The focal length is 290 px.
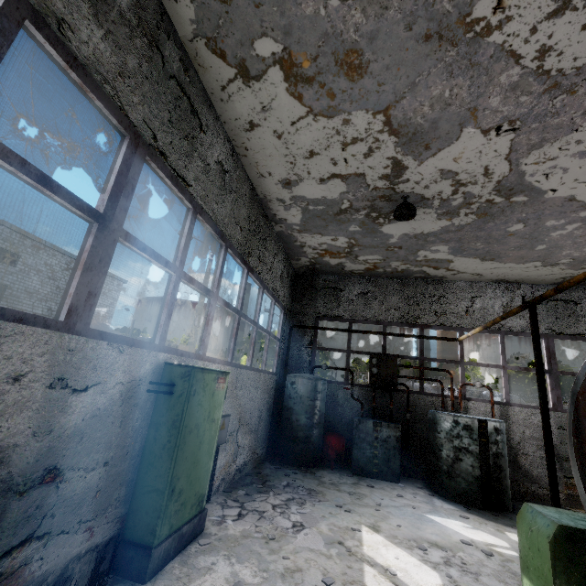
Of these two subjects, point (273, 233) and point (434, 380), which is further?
point (434, 380)

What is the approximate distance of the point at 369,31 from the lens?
12.6ft

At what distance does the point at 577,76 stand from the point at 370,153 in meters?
2.96

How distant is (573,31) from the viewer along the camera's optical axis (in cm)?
357

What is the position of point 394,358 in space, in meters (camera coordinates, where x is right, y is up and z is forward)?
(3.56, -2.30, 10.30)

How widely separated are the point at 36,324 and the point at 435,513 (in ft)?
27.6

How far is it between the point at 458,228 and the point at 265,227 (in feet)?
17.1

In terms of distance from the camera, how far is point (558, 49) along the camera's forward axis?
12.4 feet

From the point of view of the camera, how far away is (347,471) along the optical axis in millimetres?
9305

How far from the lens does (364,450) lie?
9.08 m

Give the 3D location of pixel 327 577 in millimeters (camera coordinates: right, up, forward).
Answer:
(458, -3790, 3906)

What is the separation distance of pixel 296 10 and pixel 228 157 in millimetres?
2658

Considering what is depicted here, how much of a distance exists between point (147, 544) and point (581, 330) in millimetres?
13159

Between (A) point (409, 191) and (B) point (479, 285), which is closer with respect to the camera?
(A) point (409, 191)

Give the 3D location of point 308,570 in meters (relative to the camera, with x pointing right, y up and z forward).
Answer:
(0.21, -3.82, 4.03)

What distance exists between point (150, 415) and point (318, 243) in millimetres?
7095

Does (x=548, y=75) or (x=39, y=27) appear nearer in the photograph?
(x=39, y=27)

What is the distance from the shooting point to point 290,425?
30.7 feet

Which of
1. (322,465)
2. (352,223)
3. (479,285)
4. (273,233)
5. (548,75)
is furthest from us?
(479,285)

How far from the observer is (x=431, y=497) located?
7.80 meters

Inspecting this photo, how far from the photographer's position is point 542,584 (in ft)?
10.6

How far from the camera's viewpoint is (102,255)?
319 centimetres

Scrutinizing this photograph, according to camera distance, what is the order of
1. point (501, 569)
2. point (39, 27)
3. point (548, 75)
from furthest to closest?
point (501, 569) > point (548, 75) > point (39, 27)
